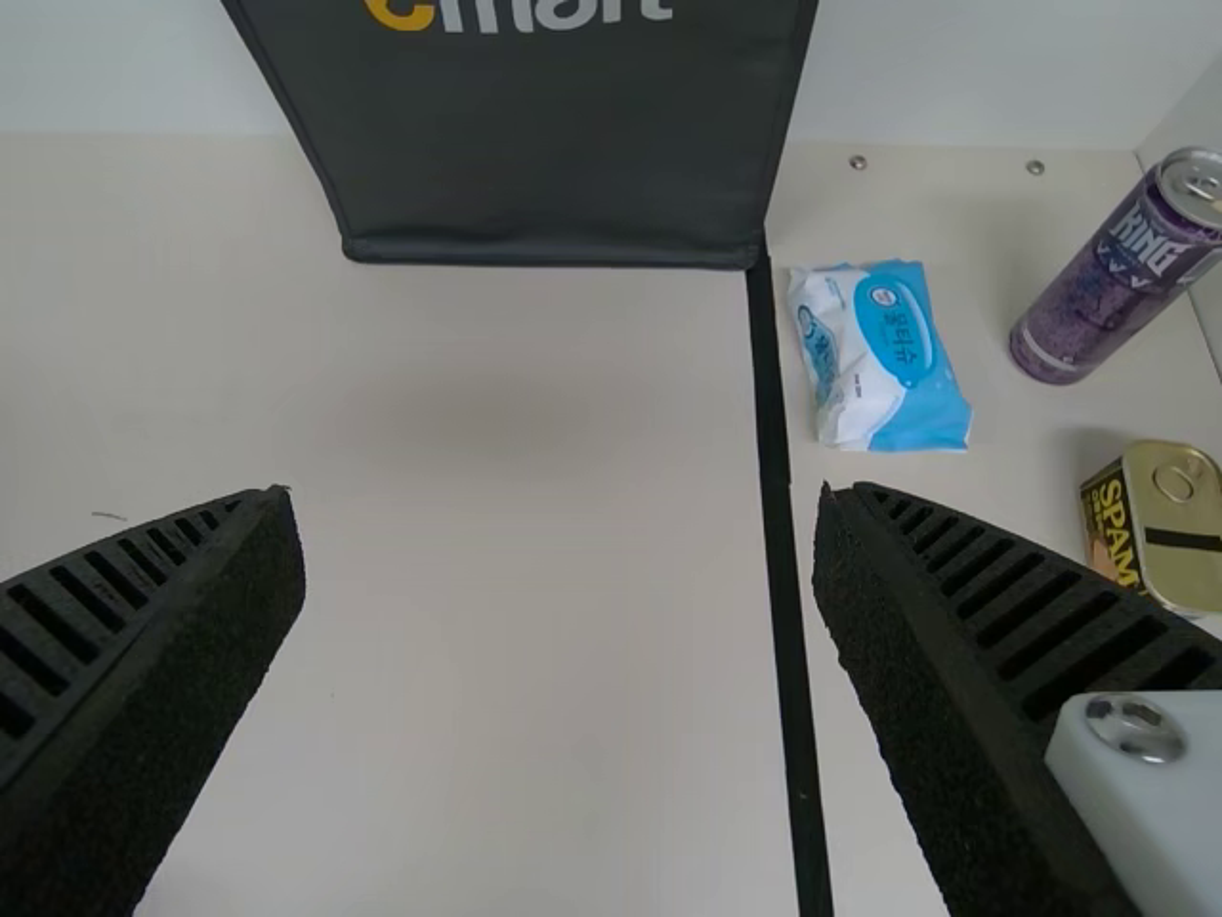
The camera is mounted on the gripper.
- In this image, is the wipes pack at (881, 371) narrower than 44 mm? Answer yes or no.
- no
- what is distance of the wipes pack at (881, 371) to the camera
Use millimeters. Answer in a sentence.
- The camera is 439 mm from the wipes pack at (881, 371).
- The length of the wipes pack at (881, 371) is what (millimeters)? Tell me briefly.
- Best guess, 117 mm.
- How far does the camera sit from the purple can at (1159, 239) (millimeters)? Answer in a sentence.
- That's 384 mm.
